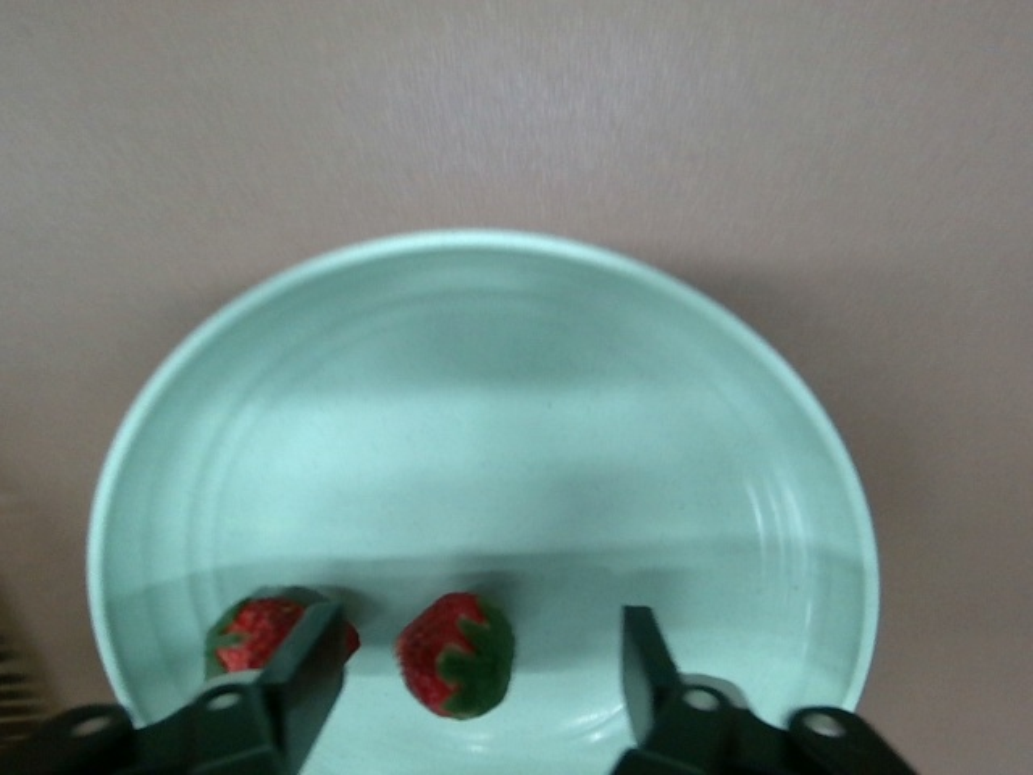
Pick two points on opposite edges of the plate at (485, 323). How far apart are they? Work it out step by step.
Physical span ≈ 18.5 cm
Edges: (94, 503), (865, 503)
Apparent span = 865 − 94 = 771 px
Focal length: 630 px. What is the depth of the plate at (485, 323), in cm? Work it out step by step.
Distance from the camera = focal length × physical span ÷ apparent span = 630 × 18.5 ÷ 771 = 15.1 cm
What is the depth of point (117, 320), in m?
0.166
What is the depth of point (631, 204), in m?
0.155
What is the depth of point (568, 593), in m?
0.179
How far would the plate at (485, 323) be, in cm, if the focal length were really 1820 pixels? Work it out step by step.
Distance from the camera = focal length × physical span ÷ apparent span = 1820 × 18.5 ÷ 771 = 43.7 cm
